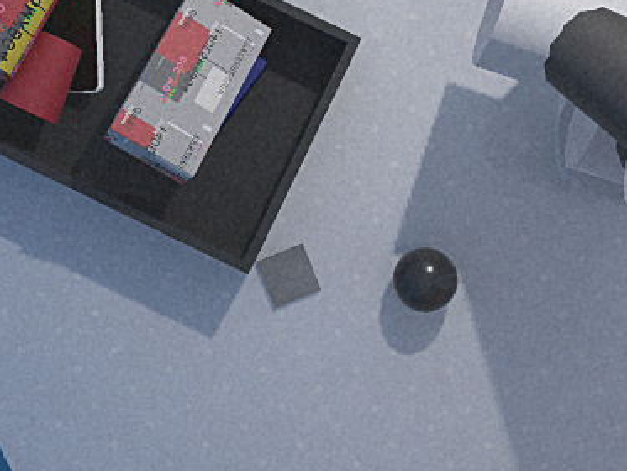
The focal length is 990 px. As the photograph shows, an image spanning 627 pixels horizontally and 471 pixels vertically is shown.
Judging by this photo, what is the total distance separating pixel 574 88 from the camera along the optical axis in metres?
0.809

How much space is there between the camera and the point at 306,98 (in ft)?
3.444

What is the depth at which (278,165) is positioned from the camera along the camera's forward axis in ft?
3.460

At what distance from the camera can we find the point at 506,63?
2.767 ft

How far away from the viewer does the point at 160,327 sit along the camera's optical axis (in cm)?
107.0

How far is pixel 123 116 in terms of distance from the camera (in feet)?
3.005

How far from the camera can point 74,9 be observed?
1.008m

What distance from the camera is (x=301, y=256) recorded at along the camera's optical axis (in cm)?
106.0

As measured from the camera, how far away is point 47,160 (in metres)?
1.025

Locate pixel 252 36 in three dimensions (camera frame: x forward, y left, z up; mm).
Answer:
(980, 61, 199)

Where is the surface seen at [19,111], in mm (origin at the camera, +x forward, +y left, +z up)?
(1049, 314, 132)
